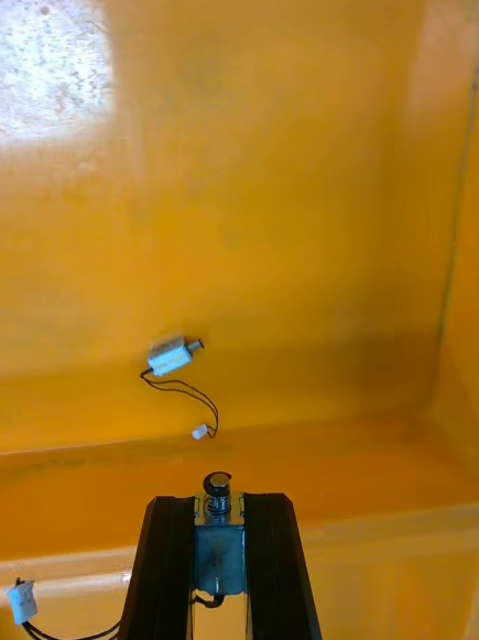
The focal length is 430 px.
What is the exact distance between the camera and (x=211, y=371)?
236 mm

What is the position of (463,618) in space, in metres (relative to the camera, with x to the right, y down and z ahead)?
(0.126, 0.169, 0.253)

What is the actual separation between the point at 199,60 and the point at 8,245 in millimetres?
118

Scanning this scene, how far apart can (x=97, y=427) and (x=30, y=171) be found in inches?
5.51

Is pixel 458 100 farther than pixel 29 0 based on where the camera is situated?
Yes

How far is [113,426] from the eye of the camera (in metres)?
0.24

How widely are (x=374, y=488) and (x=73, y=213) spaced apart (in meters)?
0.20

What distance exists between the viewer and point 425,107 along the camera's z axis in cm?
19.0

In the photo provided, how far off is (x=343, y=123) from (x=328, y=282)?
75mm

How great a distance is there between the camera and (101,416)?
240 mm

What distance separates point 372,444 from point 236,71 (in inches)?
7.88

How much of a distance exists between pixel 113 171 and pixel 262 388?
0.447 feet

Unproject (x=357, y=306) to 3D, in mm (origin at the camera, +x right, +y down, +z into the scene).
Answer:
(62, -7, 229)

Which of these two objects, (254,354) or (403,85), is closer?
(403,85)

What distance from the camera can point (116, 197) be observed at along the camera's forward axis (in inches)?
7.54

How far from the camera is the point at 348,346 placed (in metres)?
0.24

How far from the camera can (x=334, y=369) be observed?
0.24 m

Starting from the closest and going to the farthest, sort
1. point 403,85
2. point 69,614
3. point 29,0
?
point 29,0
point 403,85
point 69,614

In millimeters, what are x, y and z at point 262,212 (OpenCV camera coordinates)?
(11, -51, 202)

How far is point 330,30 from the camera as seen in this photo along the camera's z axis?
0.17m

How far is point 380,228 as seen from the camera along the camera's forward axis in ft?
0.69

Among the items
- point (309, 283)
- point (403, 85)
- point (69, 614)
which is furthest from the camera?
point (69, 614)

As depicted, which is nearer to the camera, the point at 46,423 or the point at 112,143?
the point at 112,143
